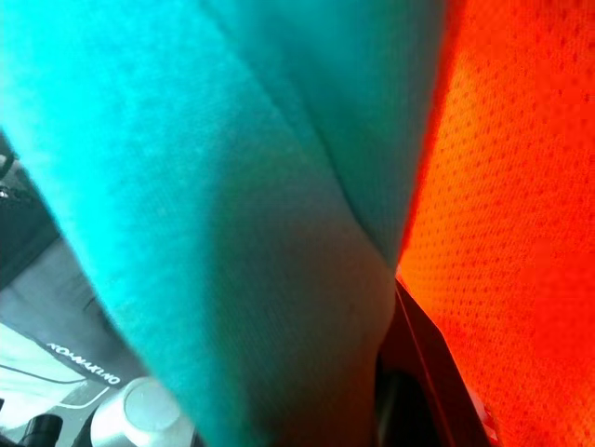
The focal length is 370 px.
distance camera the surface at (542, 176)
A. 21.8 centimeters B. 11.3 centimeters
B
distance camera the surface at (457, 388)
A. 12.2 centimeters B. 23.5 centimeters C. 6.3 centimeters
C
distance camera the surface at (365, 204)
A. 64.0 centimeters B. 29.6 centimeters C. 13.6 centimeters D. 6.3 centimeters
D
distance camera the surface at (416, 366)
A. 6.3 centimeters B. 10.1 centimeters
A
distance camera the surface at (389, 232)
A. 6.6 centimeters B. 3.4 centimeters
A
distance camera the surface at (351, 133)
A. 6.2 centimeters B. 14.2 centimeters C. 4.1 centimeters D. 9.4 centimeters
A
